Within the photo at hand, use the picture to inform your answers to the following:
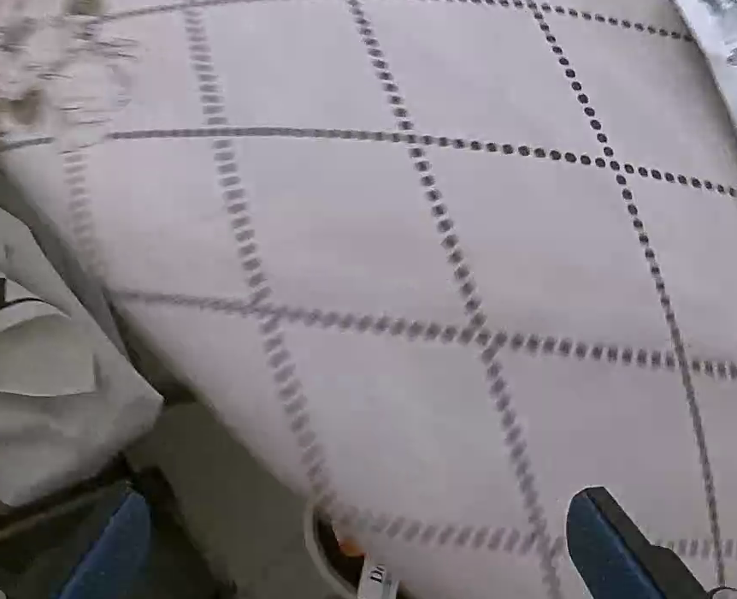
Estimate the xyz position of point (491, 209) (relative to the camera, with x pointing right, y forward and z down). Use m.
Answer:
(0.037, 0.153, -0.027)

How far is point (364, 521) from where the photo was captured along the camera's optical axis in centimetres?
14.7

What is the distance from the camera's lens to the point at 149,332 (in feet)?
0.54

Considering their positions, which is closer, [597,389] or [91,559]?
[91,559]

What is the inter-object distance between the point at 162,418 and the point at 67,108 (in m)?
0.82

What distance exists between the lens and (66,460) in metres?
0.46

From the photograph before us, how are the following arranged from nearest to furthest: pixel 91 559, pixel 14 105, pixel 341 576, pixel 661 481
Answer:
pixel 91 559
pixel 661 481
pixel 14 105
pixel 341 576

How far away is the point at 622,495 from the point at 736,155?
0.12 m

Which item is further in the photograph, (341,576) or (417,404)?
(341,576)

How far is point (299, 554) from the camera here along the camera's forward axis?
83.6cm

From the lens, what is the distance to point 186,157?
16.9 cm

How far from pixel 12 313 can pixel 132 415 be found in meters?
0.16

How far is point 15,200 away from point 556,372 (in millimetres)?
586

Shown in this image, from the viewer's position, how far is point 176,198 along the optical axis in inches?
6.58

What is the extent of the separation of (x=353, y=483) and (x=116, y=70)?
17.7 centimetres

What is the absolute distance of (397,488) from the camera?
0.482 ft

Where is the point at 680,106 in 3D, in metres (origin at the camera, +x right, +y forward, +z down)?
(0.107, 0.149, -0.068)

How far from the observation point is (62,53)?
186mm

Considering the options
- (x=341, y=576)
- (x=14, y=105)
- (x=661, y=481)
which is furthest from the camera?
(x=341, y=576)

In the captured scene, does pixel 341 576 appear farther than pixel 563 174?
Yes

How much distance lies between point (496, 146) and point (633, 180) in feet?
0.15

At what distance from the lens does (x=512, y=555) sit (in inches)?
5.50

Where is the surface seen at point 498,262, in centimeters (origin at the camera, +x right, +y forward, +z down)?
(3.8, 15.1, -1.1)
